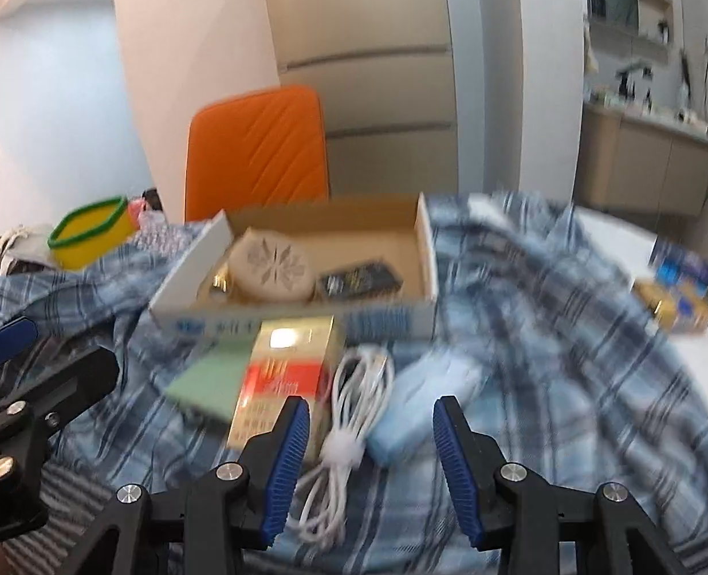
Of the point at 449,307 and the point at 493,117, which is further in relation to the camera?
the point at 493,117

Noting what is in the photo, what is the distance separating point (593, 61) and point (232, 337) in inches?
53.22

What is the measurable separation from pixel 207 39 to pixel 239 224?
55.48 inches

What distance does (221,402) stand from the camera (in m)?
0.213

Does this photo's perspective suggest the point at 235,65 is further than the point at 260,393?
Yes

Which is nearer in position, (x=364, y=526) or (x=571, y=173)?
(x=364, y=526)

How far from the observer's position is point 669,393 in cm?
15.3

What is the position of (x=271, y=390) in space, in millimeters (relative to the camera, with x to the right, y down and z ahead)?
(-49, 60, 197)

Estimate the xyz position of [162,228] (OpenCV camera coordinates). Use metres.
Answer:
(-0.283, -0.091, 0.462)

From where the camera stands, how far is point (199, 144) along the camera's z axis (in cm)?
69.1

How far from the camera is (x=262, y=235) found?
12.37 inches

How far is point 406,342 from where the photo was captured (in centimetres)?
25.2

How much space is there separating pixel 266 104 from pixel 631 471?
2.467 feet

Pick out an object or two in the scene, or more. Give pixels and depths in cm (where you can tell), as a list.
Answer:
- pale blue mask [418, 403]: 18.2 cm
- white cable [349, 432]

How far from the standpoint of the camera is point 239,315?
0.256 metres

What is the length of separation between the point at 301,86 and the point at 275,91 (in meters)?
0.053

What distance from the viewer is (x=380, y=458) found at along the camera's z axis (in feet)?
0.557

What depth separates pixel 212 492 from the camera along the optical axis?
64 millimetres
